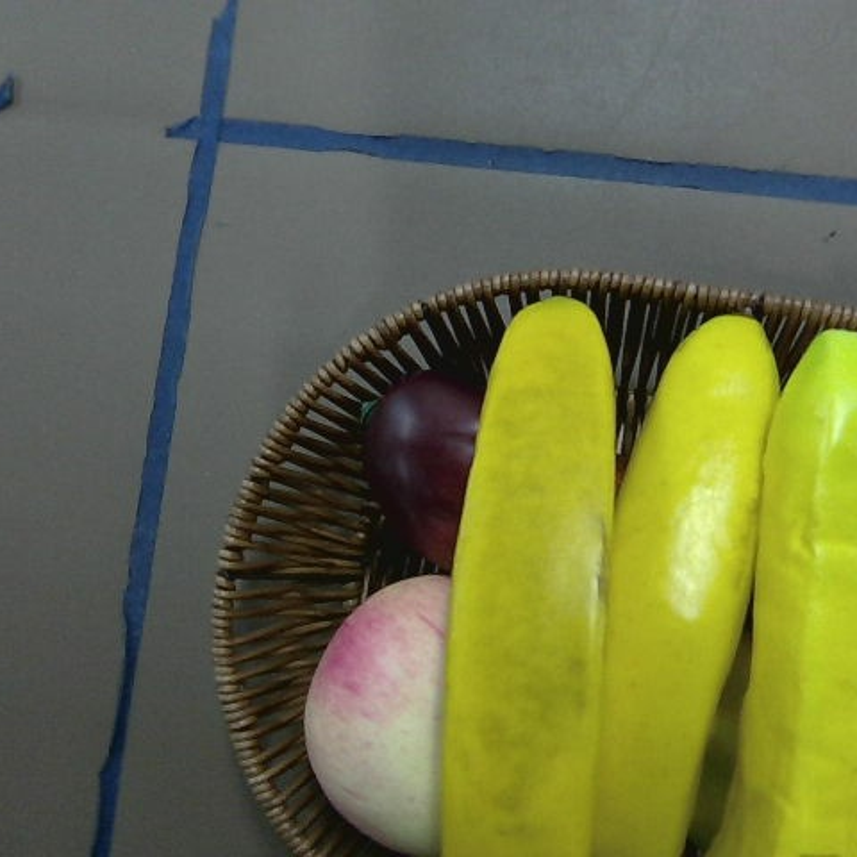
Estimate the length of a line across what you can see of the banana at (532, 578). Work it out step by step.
Physical span ≈ 3.6 cm
Edge pixels: (454, 573), (602, 583)
Span in the image = sqrt((602 - 454)^2 + (583 - 573)^2) = 148 px
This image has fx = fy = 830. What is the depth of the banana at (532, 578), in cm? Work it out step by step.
Depth = focal length * physical span / span in the image = 830 * 3.6 / 148 = 20.2 cm
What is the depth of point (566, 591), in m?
0.195
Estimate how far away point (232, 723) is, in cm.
27.2
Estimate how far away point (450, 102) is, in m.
0.319
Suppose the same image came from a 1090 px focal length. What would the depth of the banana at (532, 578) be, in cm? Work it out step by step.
Depth = focal length * physical span / span in the image = 1090 * 3.6 / 148 = 26.5 cm
